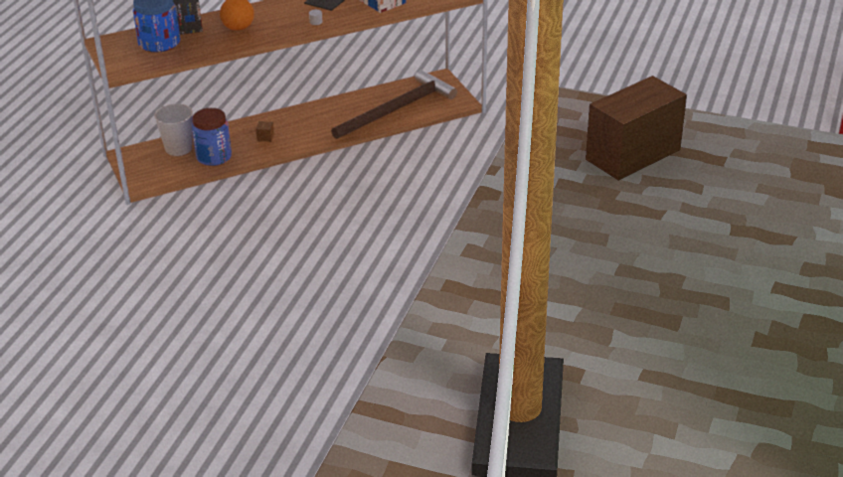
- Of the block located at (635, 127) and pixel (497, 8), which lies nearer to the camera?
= block located at (635, 127)
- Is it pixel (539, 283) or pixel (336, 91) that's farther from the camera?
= pixel (336, 91)
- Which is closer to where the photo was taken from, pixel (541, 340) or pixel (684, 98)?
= pixel (541, 340)
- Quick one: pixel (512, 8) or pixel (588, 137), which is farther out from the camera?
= pixel (588, 137)
